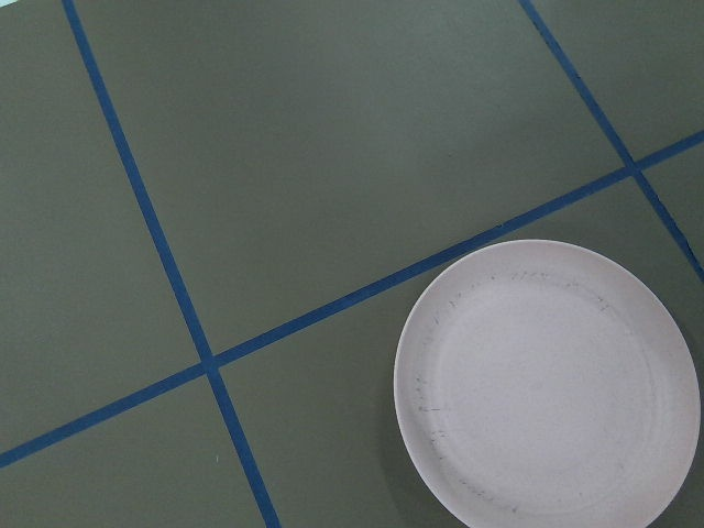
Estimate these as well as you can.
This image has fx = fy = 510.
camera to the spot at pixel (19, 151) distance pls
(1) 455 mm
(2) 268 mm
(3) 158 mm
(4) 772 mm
1

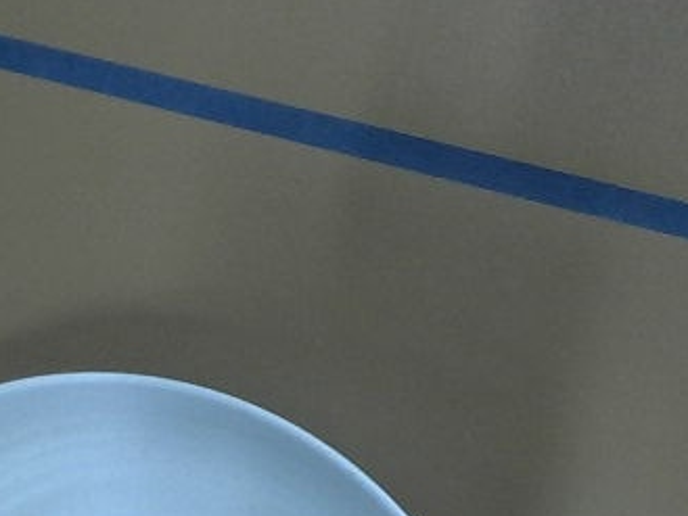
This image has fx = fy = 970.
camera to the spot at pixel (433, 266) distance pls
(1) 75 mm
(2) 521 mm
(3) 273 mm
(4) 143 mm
3

